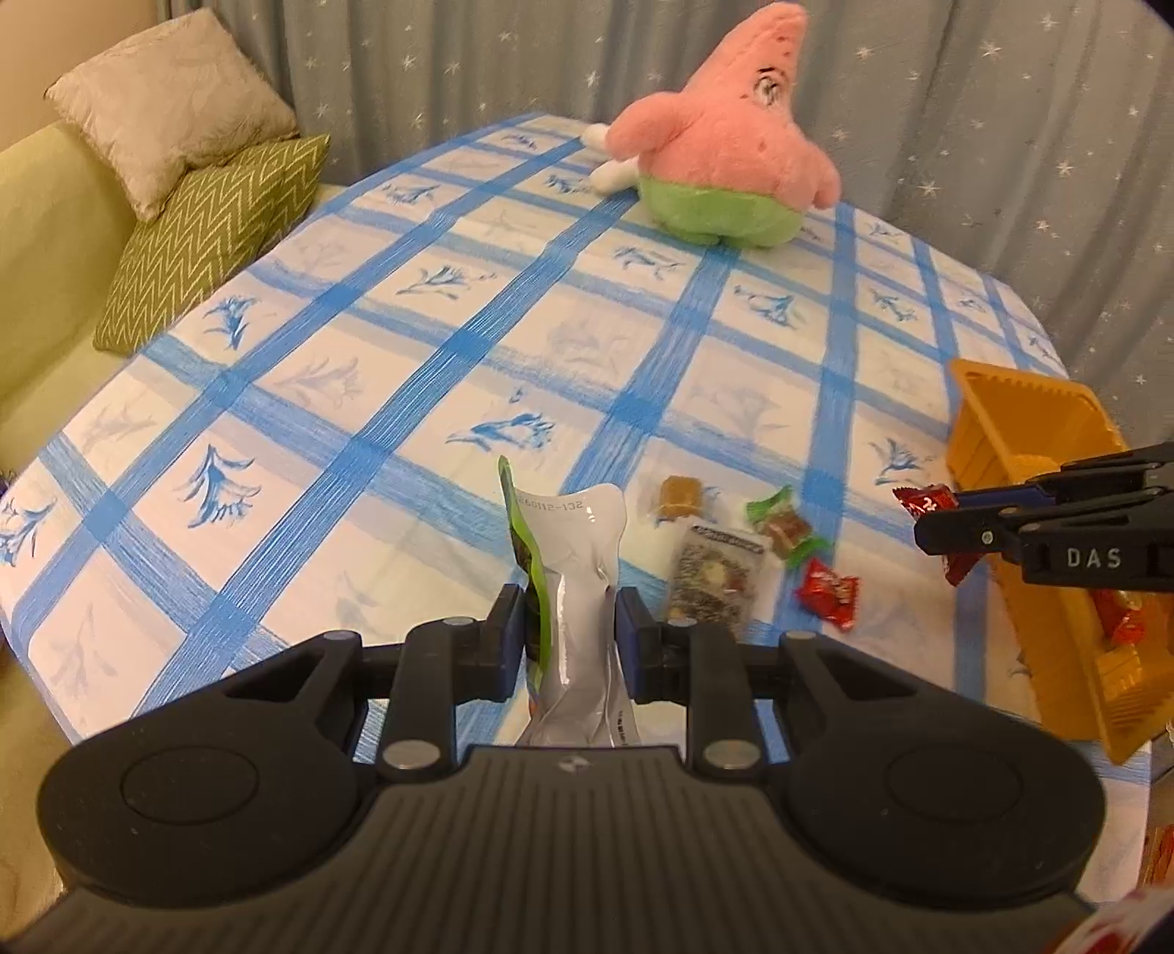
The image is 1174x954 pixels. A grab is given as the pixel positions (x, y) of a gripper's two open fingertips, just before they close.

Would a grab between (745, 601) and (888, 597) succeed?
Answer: Yes

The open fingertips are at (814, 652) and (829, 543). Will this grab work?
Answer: No

